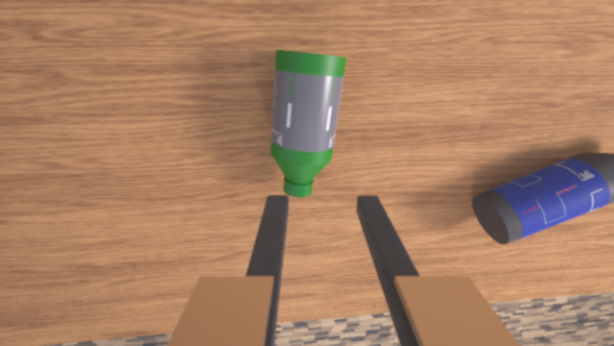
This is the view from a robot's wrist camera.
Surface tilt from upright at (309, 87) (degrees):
86 degrees
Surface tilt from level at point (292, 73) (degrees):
33 degrees
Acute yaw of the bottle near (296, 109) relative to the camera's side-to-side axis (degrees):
84 degrees
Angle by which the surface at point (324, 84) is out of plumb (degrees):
70 degrees
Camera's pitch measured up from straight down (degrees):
24 degrees
